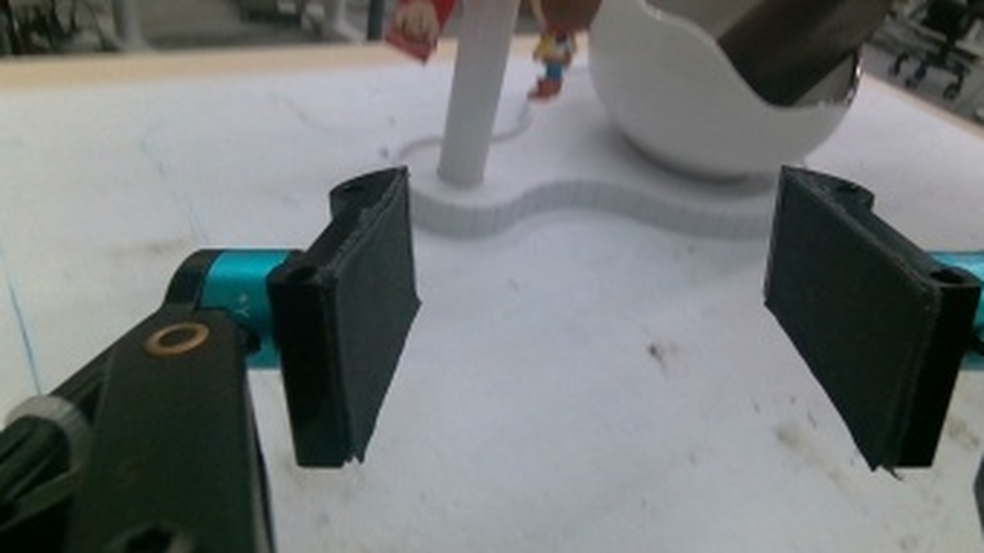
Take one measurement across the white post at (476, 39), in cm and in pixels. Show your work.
Real size ≈ 1.9 cm
Opposite edges: (460, 36), (508, 46)
Size in pixels = √((508 - 460)² + (46 - 36)²) = 49 px
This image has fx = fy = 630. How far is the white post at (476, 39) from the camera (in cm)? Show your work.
Distance = focal length × real size / size in pixels = 630 × 1.9 / 49 = 24.4 cm
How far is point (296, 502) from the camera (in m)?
0.15
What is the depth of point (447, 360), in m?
0.20
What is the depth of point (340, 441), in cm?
7.7
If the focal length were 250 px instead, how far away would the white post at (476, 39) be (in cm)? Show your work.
Distance = focal length × real size / size in pixels = 250 × 1.9 / 49 = 9.7 cm
